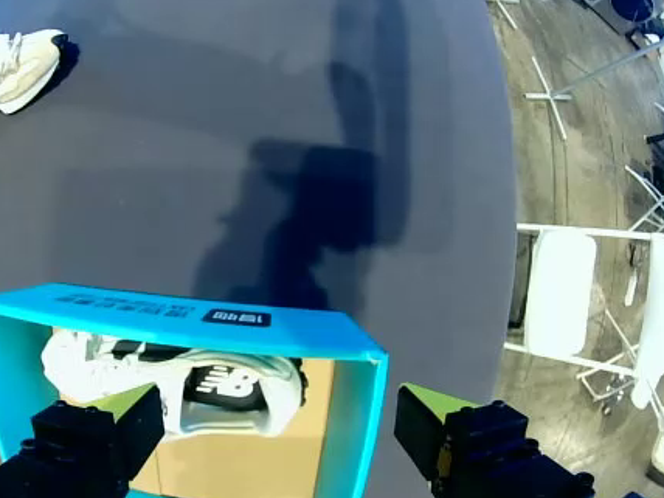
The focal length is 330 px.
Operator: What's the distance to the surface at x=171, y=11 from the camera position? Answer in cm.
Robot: 31.8 cm
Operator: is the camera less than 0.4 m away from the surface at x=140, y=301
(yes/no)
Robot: yes
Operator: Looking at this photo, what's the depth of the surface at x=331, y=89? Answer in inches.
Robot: 13.9 in
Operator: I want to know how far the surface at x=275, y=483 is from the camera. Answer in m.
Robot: 0.336 m
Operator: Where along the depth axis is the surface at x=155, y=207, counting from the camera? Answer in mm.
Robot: 319 mm
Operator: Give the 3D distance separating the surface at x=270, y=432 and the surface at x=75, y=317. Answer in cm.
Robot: 18.1 cm
